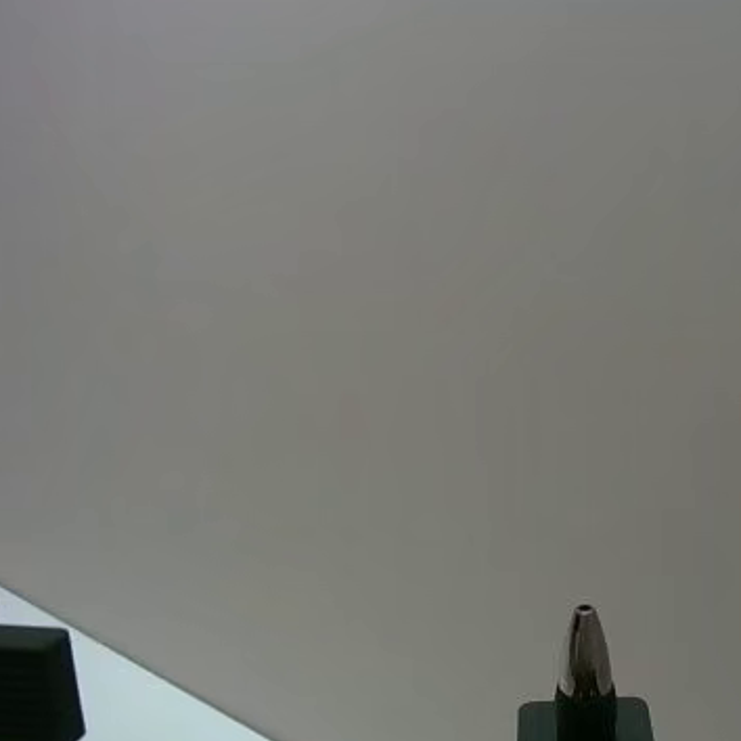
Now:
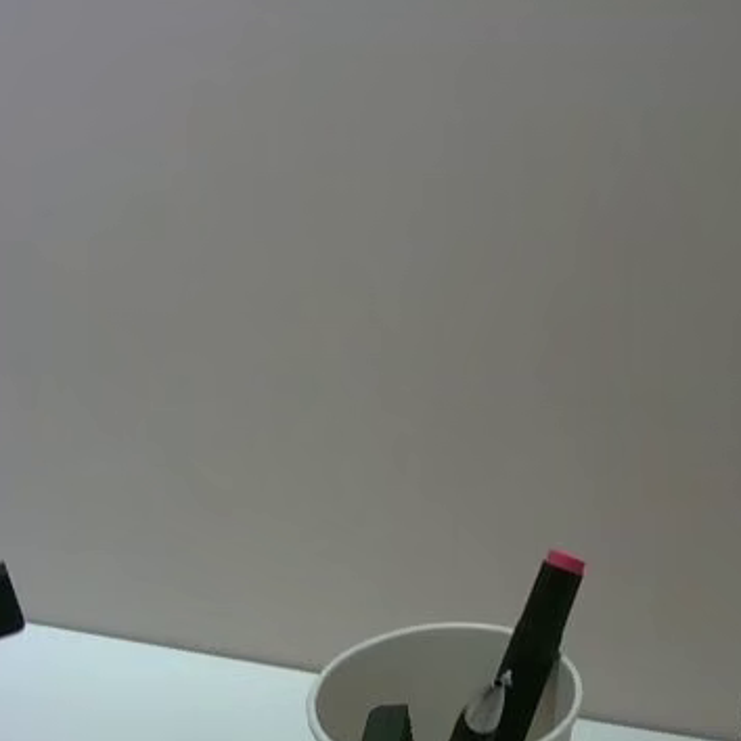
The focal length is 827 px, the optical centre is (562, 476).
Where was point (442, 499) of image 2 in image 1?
[663, 697]
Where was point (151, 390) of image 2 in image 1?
[374, 500]
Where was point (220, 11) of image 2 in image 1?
[516, 115]
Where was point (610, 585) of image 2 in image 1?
out of view
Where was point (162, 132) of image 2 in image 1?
[434, 237]
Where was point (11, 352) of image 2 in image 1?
[256, 436]
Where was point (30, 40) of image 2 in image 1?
[331, 137]
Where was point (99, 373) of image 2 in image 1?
[329, 473]
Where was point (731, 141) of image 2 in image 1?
out of view
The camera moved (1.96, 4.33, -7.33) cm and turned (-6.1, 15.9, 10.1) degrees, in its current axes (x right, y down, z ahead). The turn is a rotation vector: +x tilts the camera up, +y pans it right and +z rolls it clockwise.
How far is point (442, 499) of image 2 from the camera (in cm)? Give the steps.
In image 1: (663, 697)
Lens distortion: small
Without the rotation = (663, 697) rotated by (6.1, -15.9, -10.1) degrees = (462, 604)
Shift in y = 604 − 499 = 105 px
Pixels from centre = 604 − 476 = 128 px
Depth = (focal length × move down − pixels from centre × move ahead) ÷ shift = (827 × 4.33 − 128 × (-7.33)) ÷ 105 = (3580.91 − (-938.24)) ÷ 105 = 4519.15 ÷ 105 = 43.0 cm
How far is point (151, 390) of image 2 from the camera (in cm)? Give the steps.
In image 1: (374, 500)
Lens distortion: small
Without the rotation = (374, 500) rotated by (6.1, -15.9, -10.1) degrees = (110, 468)
Shift in y = 468 − 390 = 78 px
Pixels from centre = 468 − 476 = -8 px
Depth = (focal length × move down − pixels from centre × move ahead) ÷ shift = (827 × 4.33 − (-8) × (-7.33)) ÷ 78 = (3580.91 − 58.64) ÷ 78 = 3522.27 ÷ 78 = 45.2 cm
